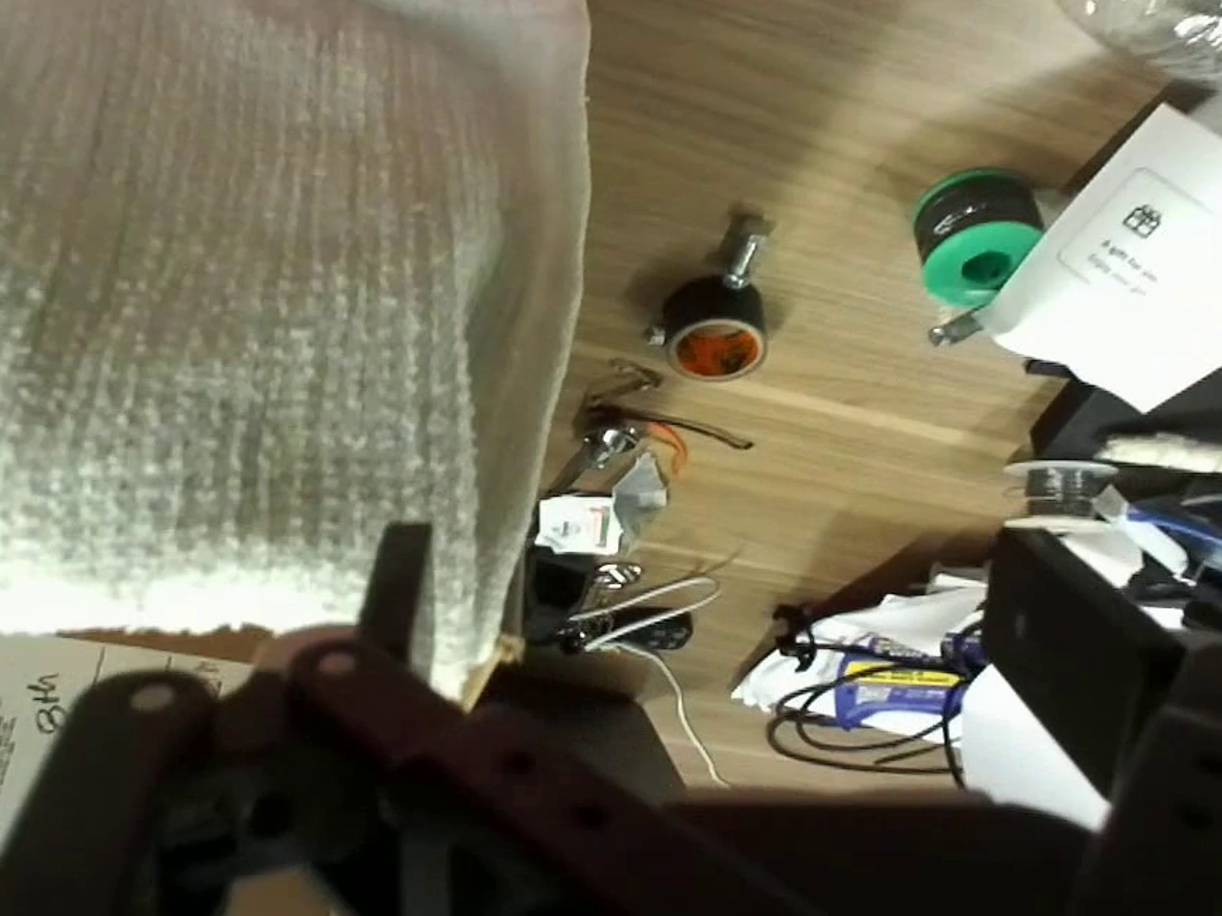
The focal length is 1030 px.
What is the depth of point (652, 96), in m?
0.410
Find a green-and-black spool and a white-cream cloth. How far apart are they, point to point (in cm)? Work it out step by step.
Green-and-black spool: pixel (981, 226), depth ≈ 41.4 cm
White-cream cloth: pixel (96, 258), depth ≈ 19.3 cm
Offset in the image plane ≈ 26.9 cm
Depth offset = 41.4 - 19.3 = 22.1 cm
Total distance = √(offset in the image plane² + depth offset²) = √(26.9² + 22.1²) = 34.8 cm
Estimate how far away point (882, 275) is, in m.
0.478
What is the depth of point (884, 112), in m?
0.410
